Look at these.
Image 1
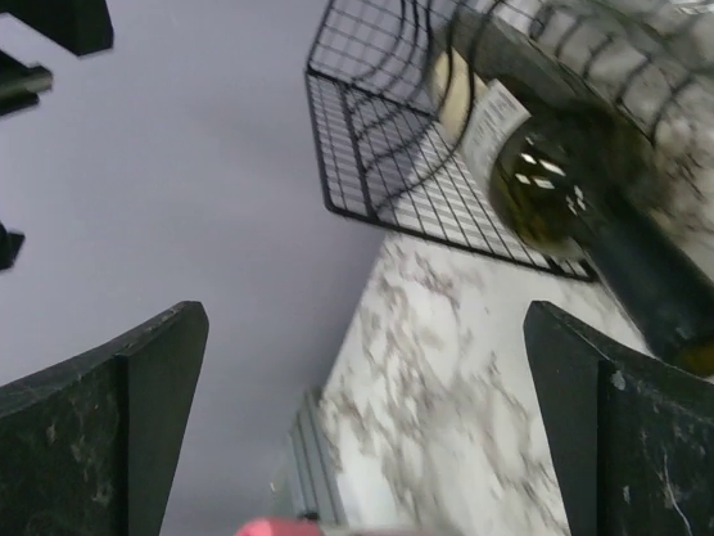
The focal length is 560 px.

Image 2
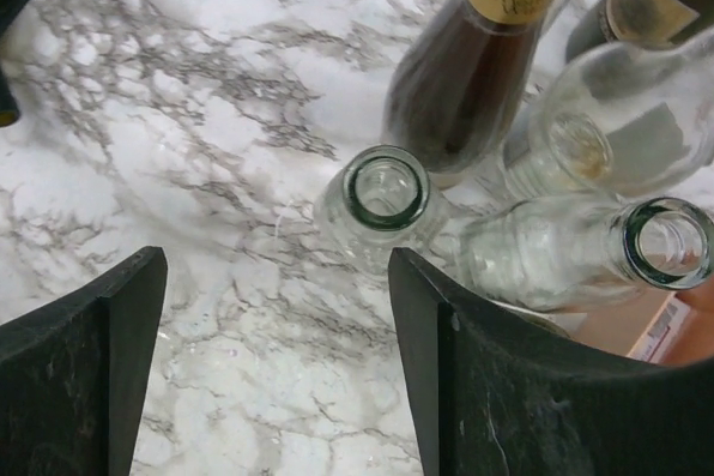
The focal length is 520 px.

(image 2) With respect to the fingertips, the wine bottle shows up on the right side of the frame.
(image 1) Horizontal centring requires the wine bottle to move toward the left.
